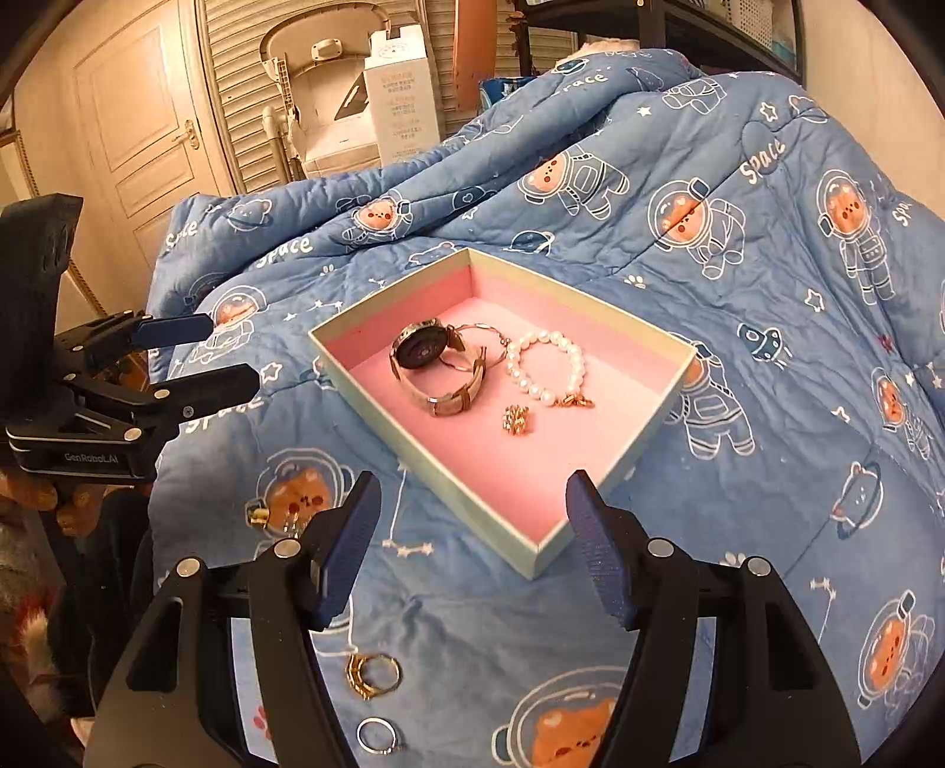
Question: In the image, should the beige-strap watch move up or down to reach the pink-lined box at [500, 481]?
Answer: down

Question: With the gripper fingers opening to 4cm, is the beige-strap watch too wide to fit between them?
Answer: yes

